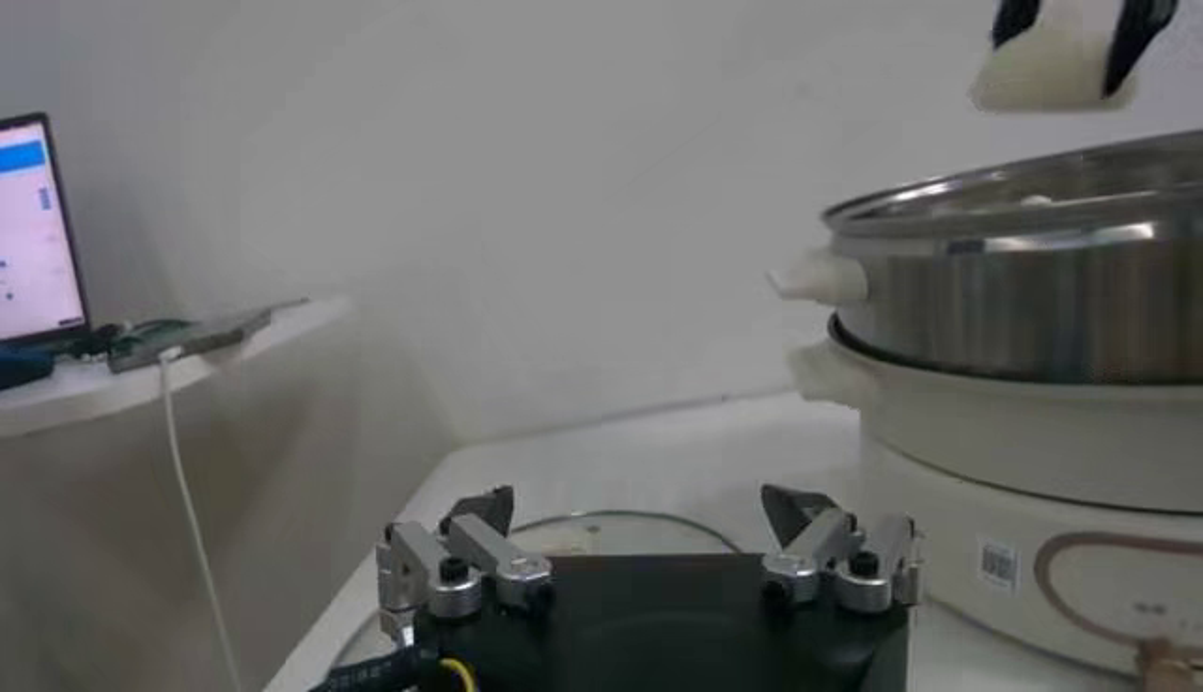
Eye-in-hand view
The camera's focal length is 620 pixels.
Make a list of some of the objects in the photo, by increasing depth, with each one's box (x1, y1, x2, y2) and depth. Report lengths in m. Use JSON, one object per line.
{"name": "metal steamer pot", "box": [771, 132, 1203, 385], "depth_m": 0.232}
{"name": "white electric cooker", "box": [771, 134, 1203, 679], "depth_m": 0.259}
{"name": "grey electronic device", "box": [109, 308, 274, 374], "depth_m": 0.425}
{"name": "laptop", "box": [0, 113, 90, 352], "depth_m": 0.642}

